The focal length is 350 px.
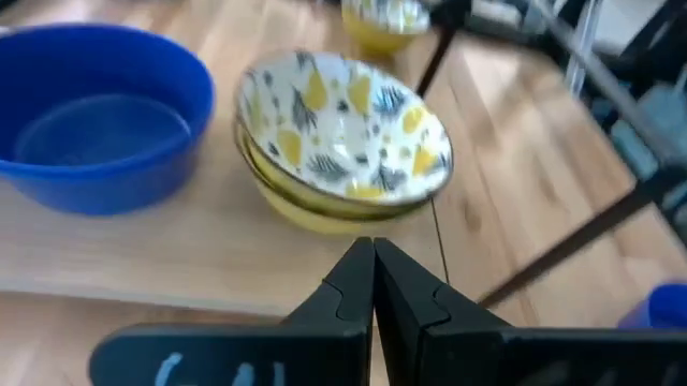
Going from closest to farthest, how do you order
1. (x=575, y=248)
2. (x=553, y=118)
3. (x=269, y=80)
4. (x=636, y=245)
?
(x=575, y=248) < (x=269, y=80) < (x=636, y=245) < (x=553, y=118)

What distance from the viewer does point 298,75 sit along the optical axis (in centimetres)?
21.3

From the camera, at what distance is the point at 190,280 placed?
0.20 meters

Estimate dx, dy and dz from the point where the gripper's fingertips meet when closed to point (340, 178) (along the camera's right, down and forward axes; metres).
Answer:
(-0.013, -0.030, 0.112)

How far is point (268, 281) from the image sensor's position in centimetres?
20.9

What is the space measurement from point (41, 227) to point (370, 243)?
189 millimetres

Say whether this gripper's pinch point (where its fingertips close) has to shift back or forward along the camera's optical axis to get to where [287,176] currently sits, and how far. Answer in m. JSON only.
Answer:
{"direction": "forward", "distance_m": 0.046}

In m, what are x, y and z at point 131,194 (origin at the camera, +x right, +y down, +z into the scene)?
(-0.115, -0.001, 0.186)

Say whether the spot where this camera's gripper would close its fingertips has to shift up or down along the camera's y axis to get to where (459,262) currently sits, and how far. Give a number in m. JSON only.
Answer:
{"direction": "down", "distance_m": 0.035}

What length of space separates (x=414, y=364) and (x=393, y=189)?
15.1 cm

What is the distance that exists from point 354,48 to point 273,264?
0.35 metres

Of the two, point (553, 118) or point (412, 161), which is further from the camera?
point (553, 118)

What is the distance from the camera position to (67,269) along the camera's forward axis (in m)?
0.18

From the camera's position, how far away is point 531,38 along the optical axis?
2.064 feet

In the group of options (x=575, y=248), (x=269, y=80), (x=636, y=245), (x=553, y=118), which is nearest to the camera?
(x=575, y=248)

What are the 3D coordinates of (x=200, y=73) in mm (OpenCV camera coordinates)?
(-87, -73, 206)

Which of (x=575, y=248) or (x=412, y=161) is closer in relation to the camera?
(x=575, y=248)

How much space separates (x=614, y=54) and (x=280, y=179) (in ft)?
2.80

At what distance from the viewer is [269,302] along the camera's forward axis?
20.1 centimetres

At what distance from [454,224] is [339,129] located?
0.14m

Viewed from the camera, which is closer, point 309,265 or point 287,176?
point 287,176

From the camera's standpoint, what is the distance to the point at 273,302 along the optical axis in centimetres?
20.1

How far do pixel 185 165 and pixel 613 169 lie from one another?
505mm

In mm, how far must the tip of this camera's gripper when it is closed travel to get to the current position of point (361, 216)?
53

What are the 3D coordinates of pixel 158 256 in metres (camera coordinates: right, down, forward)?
(-0.108, 0.035, 0.200)

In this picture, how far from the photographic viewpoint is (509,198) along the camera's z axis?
35.5 centimetres

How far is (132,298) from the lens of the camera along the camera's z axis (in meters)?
0.18
